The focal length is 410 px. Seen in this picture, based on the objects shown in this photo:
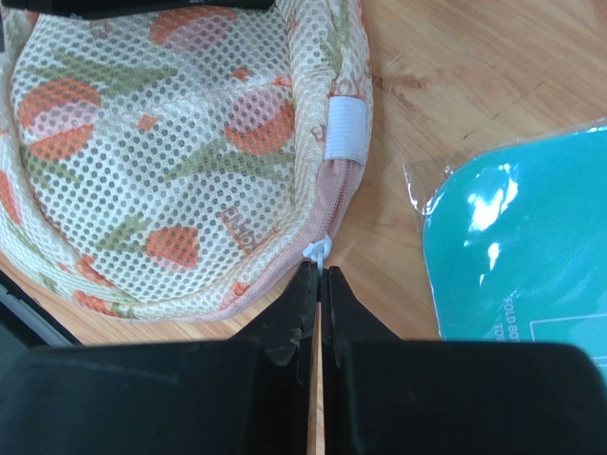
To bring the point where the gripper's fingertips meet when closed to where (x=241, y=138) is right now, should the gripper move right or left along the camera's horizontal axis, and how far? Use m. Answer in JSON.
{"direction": "left", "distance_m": 0.028}

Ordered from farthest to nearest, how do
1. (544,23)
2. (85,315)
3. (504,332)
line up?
(85,315) → (504,332) → (544,23)

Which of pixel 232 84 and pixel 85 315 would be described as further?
pixel 85 315

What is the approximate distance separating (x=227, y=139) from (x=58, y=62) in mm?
62

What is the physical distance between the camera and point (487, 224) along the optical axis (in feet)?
0.491

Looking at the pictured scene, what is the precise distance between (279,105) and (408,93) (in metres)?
0.050

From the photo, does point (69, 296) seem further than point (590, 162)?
Yes

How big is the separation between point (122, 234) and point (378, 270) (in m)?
0.098

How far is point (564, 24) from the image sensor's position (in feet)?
0.432

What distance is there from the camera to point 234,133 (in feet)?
0.464

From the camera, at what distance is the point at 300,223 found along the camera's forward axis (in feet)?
0.455

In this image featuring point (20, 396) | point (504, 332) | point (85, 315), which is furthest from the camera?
point (85, 315)

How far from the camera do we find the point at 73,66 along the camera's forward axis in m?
0.139

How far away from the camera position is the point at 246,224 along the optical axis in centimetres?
14.4

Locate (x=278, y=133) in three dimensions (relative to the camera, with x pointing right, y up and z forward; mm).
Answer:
(-9, 33, 144)

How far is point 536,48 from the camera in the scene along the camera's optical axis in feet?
0.444

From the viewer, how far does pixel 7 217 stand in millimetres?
155

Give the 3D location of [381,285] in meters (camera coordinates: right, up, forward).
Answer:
(0.033, -0.024, 0.169)

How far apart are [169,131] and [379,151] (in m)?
0.078

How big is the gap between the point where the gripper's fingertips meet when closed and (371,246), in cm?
2.9

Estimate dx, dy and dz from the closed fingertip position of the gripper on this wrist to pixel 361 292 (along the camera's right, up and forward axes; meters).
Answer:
(0.018, -0.011, 0.023)

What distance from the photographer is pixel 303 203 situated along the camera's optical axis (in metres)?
0.139

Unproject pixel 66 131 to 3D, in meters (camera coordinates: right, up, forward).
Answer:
(-0.079, 0.032, 0.139)

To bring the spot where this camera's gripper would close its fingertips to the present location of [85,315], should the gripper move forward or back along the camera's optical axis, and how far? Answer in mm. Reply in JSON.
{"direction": "forward", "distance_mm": 78}

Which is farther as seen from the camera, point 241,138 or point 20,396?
point 241,138

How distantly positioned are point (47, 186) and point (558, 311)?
0.621 ft

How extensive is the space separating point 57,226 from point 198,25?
8.7 cm
